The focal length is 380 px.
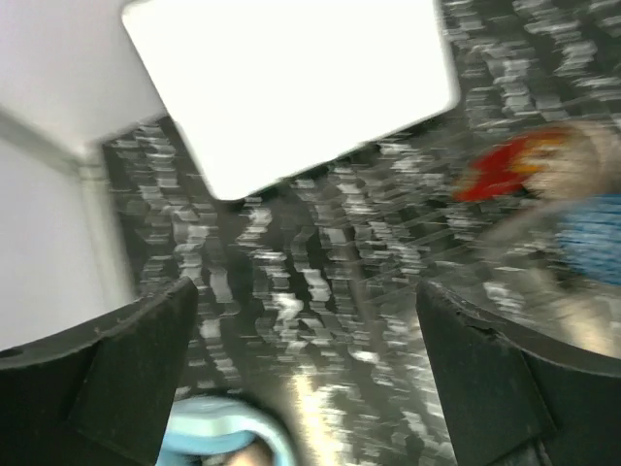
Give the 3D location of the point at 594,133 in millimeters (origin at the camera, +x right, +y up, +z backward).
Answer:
(350, 128, -464)

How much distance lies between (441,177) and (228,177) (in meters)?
0.34

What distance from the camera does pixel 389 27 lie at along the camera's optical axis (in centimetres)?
55.1

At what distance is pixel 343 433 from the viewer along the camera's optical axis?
0.52 metres

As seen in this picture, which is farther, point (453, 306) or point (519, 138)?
point (519, 138)

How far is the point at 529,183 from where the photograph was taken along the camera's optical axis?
55.9cm

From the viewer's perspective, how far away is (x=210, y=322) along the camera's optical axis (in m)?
0.58

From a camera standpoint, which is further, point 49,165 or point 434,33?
point 49,165

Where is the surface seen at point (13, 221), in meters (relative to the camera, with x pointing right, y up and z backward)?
(-0.422, 0.021, -0.528)

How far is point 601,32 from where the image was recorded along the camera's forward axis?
2.110ft

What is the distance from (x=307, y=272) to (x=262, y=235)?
9.5 centimetres

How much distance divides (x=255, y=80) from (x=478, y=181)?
35.1cm

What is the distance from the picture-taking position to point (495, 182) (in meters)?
0.55

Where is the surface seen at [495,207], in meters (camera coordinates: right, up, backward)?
(0.285, 0.046, -0.584)

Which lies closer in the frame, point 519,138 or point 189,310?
point 189,310

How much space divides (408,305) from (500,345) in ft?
1.61

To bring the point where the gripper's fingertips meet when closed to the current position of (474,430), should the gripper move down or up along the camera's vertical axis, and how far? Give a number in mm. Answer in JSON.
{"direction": "down", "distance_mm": 31}

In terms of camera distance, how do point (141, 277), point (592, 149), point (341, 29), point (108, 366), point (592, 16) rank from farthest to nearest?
point (592, 16) → point (141, 277) → point (341, 29) → point (592, 149) → point (108, 366)

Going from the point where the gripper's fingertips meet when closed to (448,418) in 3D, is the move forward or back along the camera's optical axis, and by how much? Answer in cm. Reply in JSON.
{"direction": "back", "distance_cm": 3.4}

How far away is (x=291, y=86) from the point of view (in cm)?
55.7

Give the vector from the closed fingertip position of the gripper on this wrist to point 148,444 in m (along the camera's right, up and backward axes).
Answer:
(-0.044, -0.039, 0.043)

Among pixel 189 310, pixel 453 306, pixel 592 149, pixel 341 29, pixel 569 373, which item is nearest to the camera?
pixel 569 373

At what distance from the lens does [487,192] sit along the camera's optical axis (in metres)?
0.57

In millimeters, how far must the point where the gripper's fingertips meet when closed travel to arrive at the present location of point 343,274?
437

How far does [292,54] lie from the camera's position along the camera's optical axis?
1.778ft

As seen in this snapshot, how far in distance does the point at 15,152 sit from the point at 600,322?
910mm
